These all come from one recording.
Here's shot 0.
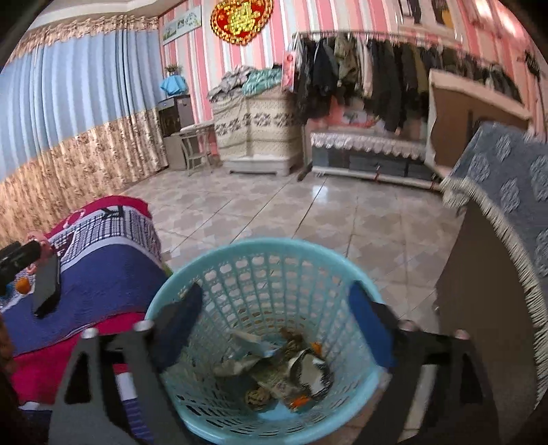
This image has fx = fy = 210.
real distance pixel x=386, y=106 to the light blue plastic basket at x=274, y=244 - 152.6 cm
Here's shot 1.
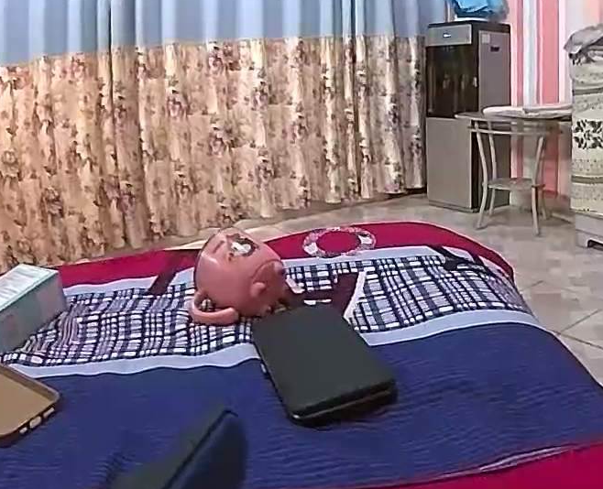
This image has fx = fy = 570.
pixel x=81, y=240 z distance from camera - 249.3 cm
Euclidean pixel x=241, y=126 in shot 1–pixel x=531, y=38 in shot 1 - 157.8 cm
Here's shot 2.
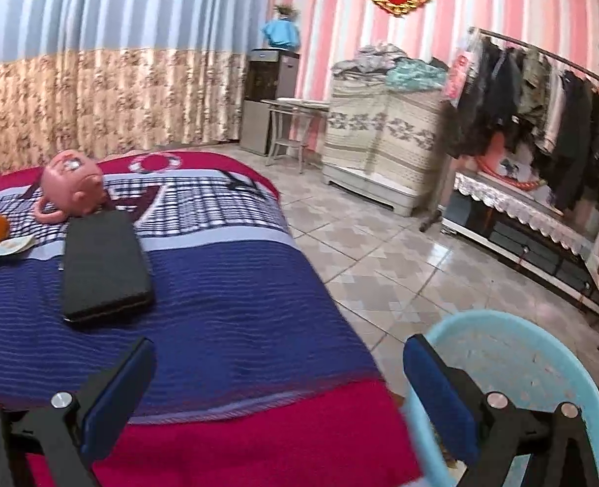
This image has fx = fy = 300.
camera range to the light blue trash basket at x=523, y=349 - 26.4 cm
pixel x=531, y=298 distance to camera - 127.8 cm
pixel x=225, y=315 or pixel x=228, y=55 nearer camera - pixel x=225, y=315
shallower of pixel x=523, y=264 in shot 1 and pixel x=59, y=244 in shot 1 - pixel x=523, y=264 in shot 1
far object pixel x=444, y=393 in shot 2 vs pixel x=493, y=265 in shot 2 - pixel x=493, y=265 in shot 2
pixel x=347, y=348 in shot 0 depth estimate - 23.1 cm
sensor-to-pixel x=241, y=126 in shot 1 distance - 278.9 cm
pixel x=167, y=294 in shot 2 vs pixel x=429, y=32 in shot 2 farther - pixel x=429, y=32 in shot 2
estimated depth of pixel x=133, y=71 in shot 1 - 243.9 cm
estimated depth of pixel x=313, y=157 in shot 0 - 179.6 cm
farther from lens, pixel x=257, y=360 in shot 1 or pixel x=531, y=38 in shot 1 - pixel x=531, y=38 in shot 1
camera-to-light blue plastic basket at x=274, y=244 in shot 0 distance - 27.7 cm
